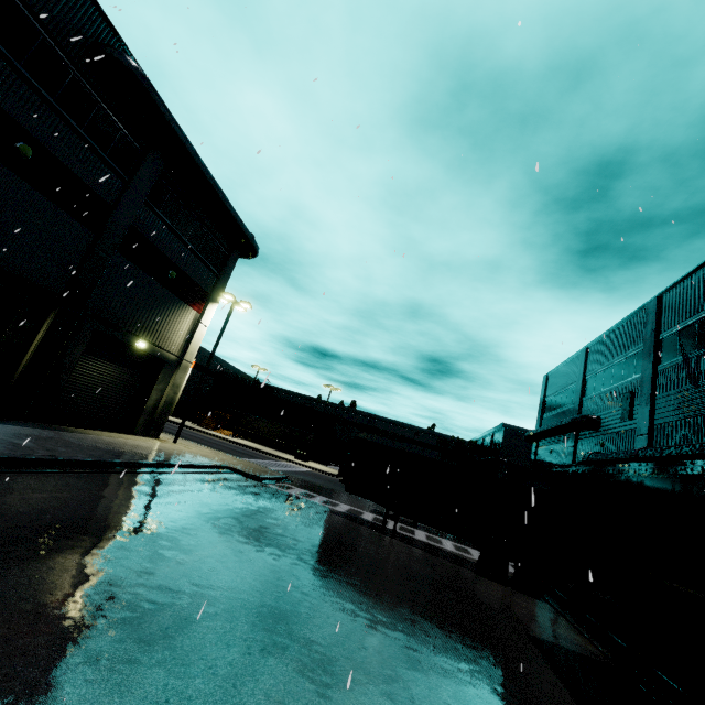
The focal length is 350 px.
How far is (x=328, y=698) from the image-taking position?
4203mm

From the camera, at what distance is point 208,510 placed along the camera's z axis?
34.4 feet

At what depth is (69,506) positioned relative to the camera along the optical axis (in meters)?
7.55

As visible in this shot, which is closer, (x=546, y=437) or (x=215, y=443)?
(x=546, y=437)

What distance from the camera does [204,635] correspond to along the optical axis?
466 cm

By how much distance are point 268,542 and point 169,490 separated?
4.24 metres

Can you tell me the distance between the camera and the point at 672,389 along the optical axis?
52.7 feet

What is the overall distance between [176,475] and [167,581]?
9.24 metres

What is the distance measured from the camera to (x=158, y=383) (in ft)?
66.7

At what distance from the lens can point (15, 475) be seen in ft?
27.5

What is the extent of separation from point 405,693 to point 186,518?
669cm

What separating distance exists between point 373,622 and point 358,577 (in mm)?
2276

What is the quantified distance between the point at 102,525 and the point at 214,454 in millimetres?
15970

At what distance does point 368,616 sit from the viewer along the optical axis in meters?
6.76

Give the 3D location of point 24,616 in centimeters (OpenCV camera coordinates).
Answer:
(-372, 299, 400)

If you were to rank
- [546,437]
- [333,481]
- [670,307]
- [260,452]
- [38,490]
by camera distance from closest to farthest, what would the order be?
[38,490] → [670,307] → [546,437] → [333,481] → [260,452]

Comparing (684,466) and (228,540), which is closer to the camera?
(684,466)

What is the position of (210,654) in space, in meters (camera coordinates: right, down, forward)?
(-1.74, 3.71, 4.32)

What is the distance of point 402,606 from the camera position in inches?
307

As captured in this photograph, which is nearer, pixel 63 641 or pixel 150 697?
pixel 150 697

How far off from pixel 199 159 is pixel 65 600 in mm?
18883

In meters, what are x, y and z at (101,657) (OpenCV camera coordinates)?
(-2.68, 3.25, 3.76)

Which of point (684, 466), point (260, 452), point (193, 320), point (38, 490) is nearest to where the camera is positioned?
point (684, 466)
